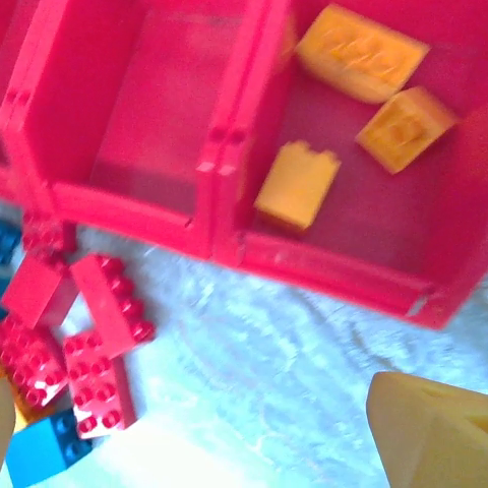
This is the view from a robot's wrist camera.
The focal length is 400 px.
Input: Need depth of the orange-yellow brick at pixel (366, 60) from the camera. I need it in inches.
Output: 9 inches.
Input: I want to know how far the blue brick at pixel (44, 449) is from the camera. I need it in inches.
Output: 9 inches.
